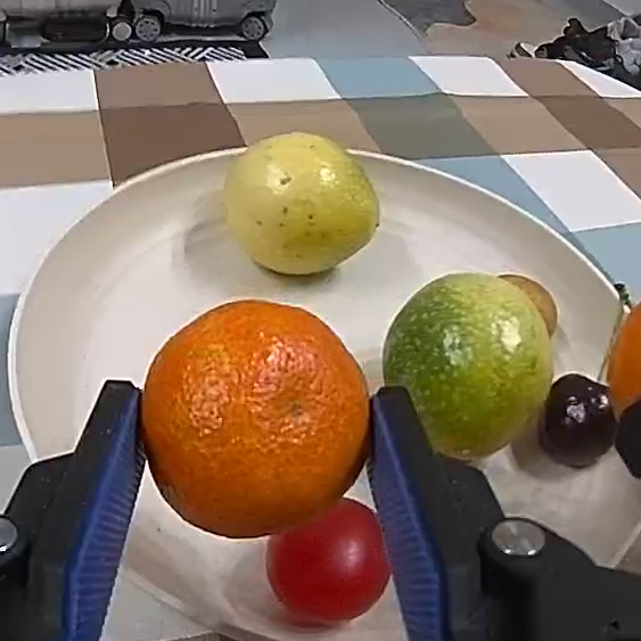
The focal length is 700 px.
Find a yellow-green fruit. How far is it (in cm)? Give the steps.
Location: (300, 205)
Edge pixels: (262, 140), (336, 269)
Size in the image = √((336 - 262)² + (269 - 140)²) = 149 px
True size ≈ 4.9 cm
Distance from the camera = focal length × true size / size in the image = 700 × 4.9 / 149 = 23.0 cm
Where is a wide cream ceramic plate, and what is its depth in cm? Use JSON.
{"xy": [104, 328], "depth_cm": 21.6}
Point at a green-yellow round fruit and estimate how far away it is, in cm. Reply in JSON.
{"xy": [465, 364], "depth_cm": 16.6}
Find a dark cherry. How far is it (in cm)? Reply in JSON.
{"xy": [578, 419], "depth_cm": 18.0}
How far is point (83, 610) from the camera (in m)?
0.075
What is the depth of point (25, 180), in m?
0.286
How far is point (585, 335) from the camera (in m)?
0.222
